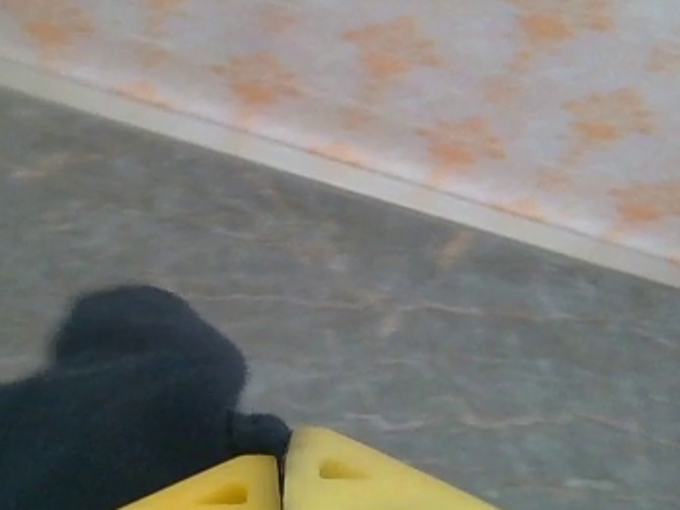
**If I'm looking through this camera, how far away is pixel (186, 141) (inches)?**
19.8 inches

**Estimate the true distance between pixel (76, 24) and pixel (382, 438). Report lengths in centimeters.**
31.5 centimeters

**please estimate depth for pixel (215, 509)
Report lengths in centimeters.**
7.5 centimeters

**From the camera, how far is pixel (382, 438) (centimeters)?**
44.9 centimeters

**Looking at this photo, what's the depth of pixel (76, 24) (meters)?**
0.464 meters

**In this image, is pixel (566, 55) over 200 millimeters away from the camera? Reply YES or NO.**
YES

